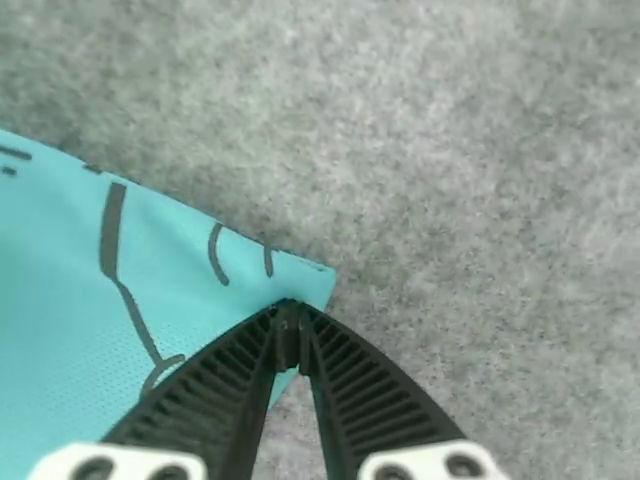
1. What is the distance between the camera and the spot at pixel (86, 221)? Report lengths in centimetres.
about 11.2 centimetres
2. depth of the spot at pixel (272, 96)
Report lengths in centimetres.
about 11.9 centimetres
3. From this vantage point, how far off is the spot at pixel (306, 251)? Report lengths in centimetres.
about 12.7 centimetres
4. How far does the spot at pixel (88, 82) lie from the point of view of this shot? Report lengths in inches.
about 4.5 inches
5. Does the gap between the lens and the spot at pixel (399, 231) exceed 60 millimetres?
yes
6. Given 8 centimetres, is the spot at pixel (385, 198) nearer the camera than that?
no
